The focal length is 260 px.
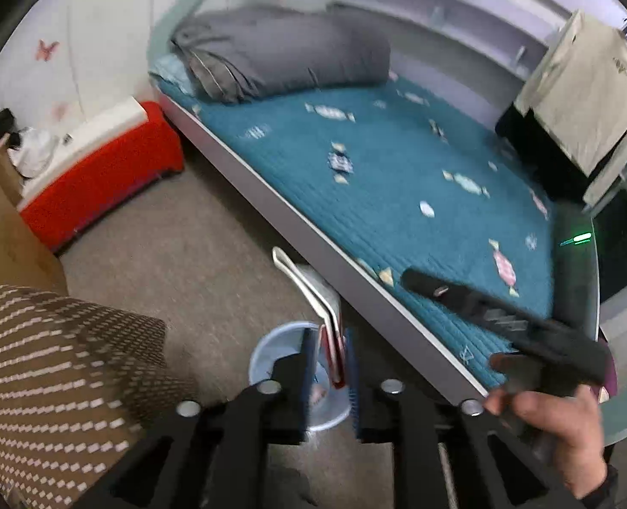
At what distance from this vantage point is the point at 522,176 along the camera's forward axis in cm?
84.3

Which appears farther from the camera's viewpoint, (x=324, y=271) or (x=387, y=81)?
(x=387, y=81)

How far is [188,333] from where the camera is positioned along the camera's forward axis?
2.526 ft

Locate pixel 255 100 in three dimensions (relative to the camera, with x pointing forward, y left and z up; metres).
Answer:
(0.777, 0.206, 0.534)

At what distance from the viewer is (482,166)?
0.798 meters

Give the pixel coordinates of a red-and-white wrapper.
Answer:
(331, 326)

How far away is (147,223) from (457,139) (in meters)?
1.348

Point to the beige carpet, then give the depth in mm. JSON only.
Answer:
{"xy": [205, 258], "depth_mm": 927}

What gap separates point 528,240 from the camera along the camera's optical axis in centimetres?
61.5

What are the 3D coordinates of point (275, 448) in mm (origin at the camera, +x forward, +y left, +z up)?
(612, 122, -566)

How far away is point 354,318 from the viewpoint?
2.843 ft

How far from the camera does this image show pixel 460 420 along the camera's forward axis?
52mm

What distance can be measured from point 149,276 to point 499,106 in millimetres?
1756

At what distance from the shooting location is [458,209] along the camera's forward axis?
2.039 ft

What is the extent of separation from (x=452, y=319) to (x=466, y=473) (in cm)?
46.4

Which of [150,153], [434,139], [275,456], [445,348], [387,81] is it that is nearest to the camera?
[445,348]

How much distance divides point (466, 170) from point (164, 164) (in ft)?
4.038

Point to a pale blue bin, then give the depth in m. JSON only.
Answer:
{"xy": [267, 353], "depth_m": 0.577}

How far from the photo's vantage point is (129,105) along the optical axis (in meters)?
0.831

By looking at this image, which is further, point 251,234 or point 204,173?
point 204,173
